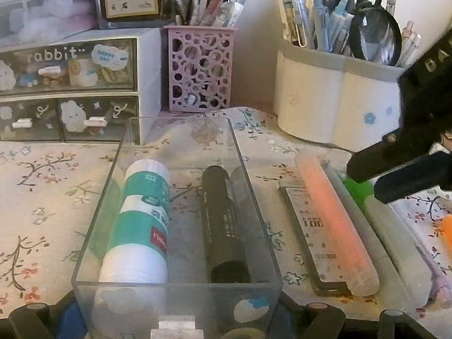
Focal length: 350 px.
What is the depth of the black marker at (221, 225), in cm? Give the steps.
Real size ~ 1.7 cm
Endpoints: (203, 230), (236, 222)
Size in the image = sqrt((236 - 203)**2 + (230 - 222)**2) = 34 px
Distance from the camera = focal length * real size / size in the image = 350 * 1.7 / 34 = 17.5 cm
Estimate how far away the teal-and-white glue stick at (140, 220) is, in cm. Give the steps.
Real size ~ 2.5 cm
Endpoints: (114, 220), (168, 222)
Size in the image = sqrt((168 - 114)**2 + (222 - 220)**2) = 54 px
Distance from the camera = focal length * real size / size in the image = 350 * 2.5 / 54 = 16.2 cm
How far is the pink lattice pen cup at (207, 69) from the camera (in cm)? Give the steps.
Real size ~ 6.7 cm
Endpoints: (168, 69), (232, 69)
Size in the image = 232 - 168 = 64 px
Distance from the camera = focal length * real size / size in the image = 350 * 6.7 / 64 = 36.6 cm
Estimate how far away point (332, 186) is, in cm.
21.1
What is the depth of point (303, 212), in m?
0.208
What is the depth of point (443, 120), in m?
0.113
